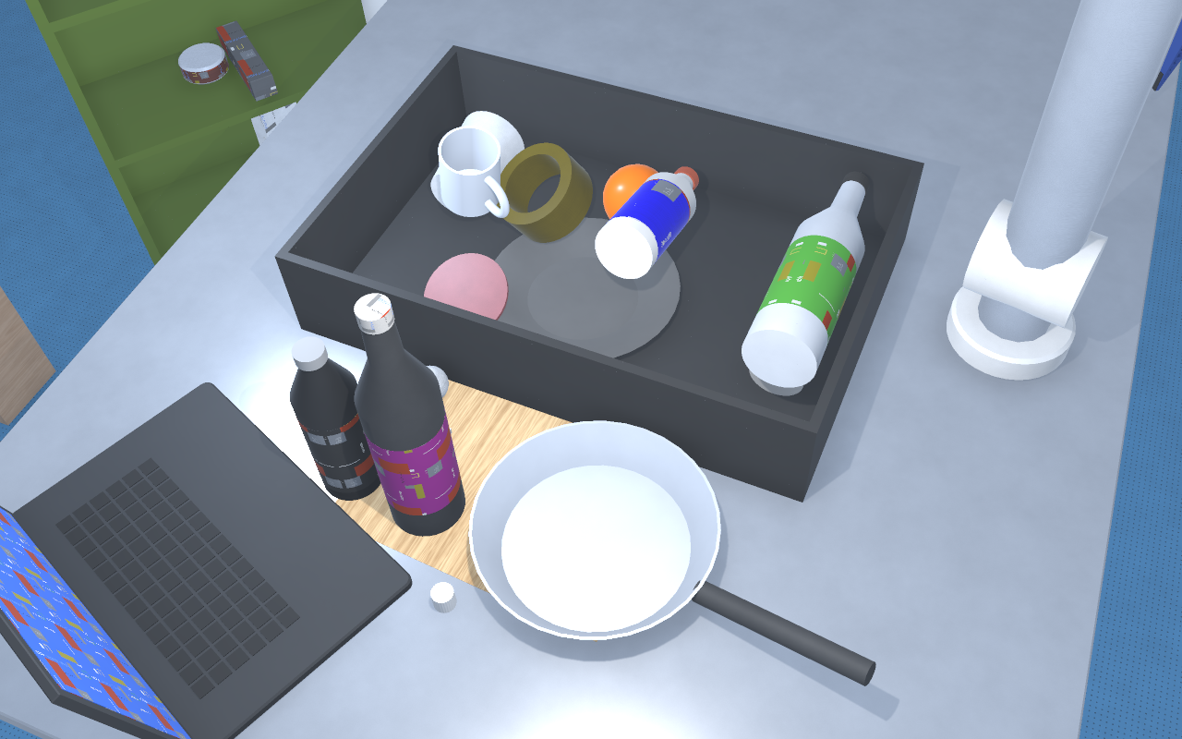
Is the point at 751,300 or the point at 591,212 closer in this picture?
the point at 751,300

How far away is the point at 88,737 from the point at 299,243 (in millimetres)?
531

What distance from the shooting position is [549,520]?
1.131m

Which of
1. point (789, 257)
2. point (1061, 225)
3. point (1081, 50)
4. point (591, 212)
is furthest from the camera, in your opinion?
point (591, 212)

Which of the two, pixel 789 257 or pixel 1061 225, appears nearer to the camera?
pixel 1061 225

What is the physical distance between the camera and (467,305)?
128.3cm

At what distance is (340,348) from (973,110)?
88.1 cm

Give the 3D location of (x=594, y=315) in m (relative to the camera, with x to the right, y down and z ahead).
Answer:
(0.004, -0.062, 1.294)

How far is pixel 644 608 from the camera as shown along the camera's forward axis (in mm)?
1067

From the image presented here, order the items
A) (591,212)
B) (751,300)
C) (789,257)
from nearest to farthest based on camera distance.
(789,257), (751,300), (591,212)

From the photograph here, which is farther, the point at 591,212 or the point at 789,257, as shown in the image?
the point at 591,212

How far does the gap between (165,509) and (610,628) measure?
0.468 meters

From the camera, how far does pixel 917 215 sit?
4.540 feet

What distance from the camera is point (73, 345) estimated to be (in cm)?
245.5

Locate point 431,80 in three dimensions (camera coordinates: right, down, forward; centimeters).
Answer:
(-19.6, -35.4, 139.1)

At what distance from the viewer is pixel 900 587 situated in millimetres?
1075

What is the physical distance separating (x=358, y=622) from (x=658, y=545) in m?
0.295

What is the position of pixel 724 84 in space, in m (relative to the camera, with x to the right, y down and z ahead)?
(0.183, -0.391, 1.556)

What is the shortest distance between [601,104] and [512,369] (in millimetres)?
398

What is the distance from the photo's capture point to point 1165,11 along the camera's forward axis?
34.67 inches

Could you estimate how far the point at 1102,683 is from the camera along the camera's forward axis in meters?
1.901

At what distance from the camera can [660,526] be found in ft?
3.678

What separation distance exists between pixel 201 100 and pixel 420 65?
64.6cm
